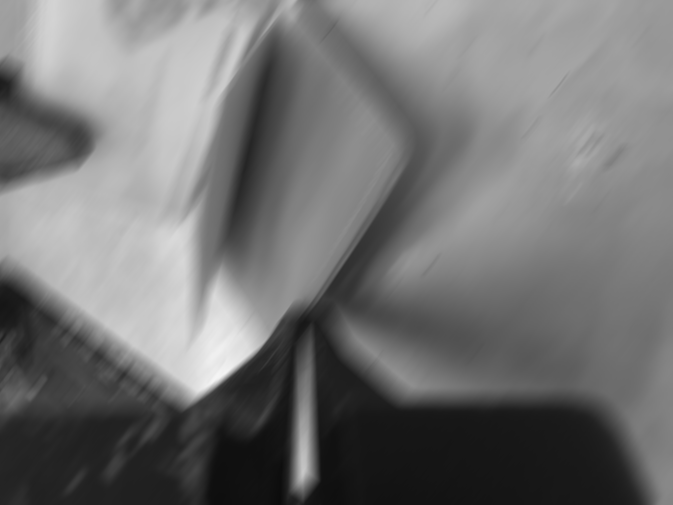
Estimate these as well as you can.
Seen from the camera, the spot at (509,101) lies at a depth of 4.2 inches.
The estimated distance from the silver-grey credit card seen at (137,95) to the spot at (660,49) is 5.4 inches.
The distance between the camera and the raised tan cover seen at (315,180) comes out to 5.3 inches.
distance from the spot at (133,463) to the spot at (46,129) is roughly 5.6 inches
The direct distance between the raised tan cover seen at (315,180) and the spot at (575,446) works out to 4.3 inches.
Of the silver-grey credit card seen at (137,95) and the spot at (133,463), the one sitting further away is the silver-grey credit card seen at (137,95).
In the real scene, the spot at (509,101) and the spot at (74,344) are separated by 13.0 inches, point to point.
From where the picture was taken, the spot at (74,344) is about 12.6 inches away.
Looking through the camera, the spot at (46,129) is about 5.4 inches away.
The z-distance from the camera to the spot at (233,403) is 2.9 inches.
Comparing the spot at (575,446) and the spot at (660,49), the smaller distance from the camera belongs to the spot at (575,446).
